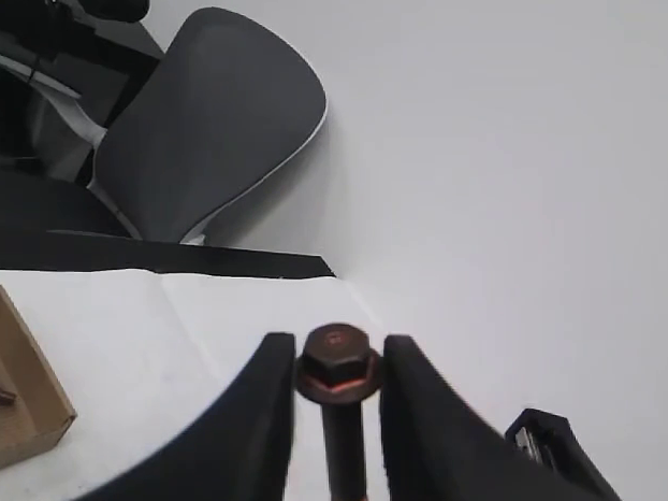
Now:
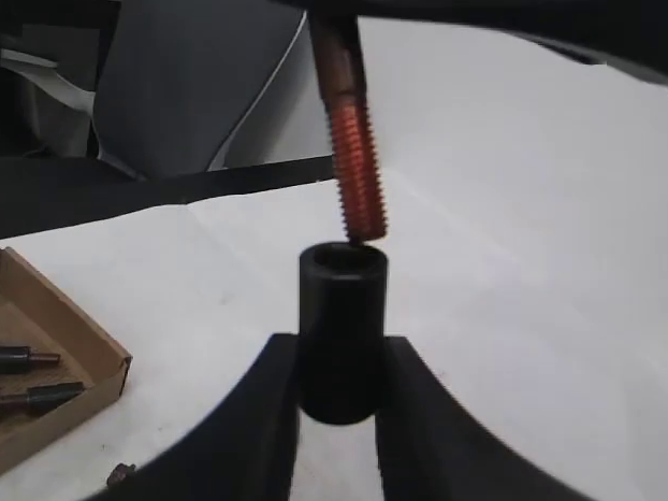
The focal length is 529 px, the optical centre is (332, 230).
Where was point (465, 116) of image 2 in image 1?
[423, 260]
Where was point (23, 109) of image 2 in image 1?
[28, 112]
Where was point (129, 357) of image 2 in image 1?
[74, 416]
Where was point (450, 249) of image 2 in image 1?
hidden
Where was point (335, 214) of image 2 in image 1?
[288, 315]
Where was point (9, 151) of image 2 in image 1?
[0, 146]
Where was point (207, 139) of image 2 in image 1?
[195, 207]
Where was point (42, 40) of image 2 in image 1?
[74, 71]
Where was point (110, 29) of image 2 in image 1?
[138, 78]
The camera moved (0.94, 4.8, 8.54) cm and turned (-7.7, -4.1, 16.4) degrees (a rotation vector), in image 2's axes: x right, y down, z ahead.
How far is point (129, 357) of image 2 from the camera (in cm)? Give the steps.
Match in image 1: (74, 416)
Lens distortion: small
Without the rotation = (74, 416) rotated by (7.7, 4.1, -16.4) degrees = (177, 391)
Disparity in x = 177 - 129 = 48 px
Pixels from centre = 177 - 332 = -155 px
Depth = (focal length × move right - pixels from centre × move ahead) / disparity = (529 × 0.94 - (-155) × 8.54) / 48 = (497.26 - (-1323.7)) / 48 = 1820.96 / 48 = 37.9 cm
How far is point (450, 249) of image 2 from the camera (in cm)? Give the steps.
Match in image 1: hidden, so can't triangulate
Estimated depth ≈ 74.4 cm
